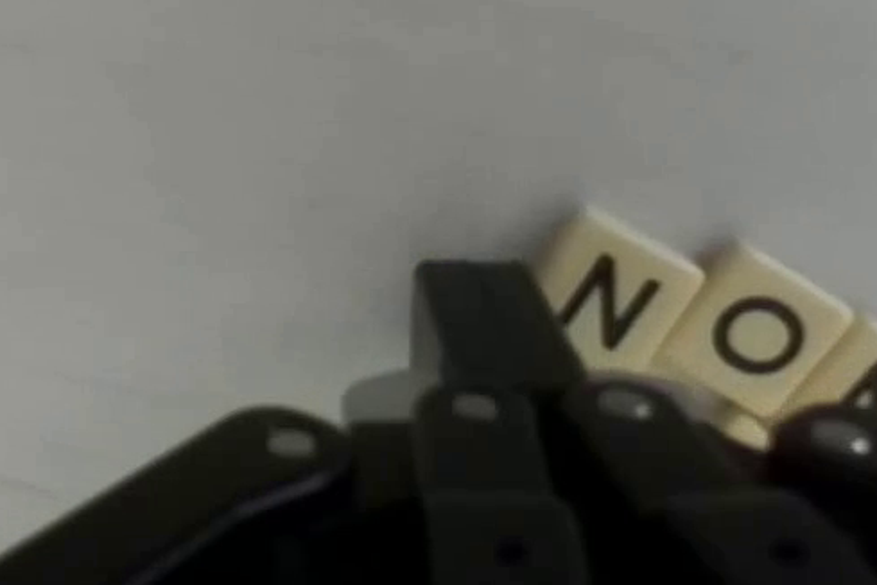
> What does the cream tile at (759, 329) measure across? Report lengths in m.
0.019 meters
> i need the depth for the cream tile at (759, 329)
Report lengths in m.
0.173 meters
